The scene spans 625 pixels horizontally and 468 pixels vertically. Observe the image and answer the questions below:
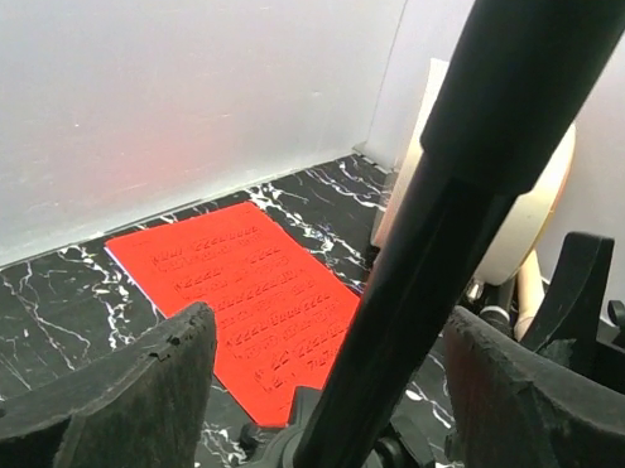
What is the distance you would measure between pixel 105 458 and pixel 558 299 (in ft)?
0.722

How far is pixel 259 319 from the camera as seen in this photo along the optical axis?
588mm

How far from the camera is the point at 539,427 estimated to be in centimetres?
7.7

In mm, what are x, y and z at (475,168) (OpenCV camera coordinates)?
(27, -11, 88)

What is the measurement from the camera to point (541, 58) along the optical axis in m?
0.078

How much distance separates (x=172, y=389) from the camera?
109mm

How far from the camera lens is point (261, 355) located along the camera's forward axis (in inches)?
21.63

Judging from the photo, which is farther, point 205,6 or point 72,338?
point 205,6

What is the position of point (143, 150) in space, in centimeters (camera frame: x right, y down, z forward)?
(-19.4, -9.6, 64.1)

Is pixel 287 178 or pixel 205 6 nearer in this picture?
pixel 205 6

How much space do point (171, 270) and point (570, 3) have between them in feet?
1.889

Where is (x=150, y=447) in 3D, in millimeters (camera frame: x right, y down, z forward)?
(-29, 38, 97)

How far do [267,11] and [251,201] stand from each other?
0.801ft

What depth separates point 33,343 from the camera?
1.626 ft

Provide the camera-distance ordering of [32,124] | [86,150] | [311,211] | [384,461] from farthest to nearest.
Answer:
1. [311,211]
2. [86,150]
3. [32,124]
4. [384,461]

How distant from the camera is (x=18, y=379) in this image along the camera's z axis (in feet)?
1.524

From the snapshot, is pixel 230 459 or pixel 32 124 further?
pixel 32 124

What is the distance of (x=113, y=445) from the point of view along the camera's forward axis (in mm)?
82

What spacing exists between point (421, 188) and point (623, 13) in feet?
0.130

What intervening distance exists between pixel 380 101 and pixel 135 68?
0.481 meters

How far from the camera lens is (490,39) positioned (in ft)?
0.264

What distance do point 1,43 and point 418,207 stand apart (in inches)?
19.39

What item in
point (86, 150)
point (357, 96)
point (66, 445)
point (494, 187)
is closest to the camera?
point (66, 445)
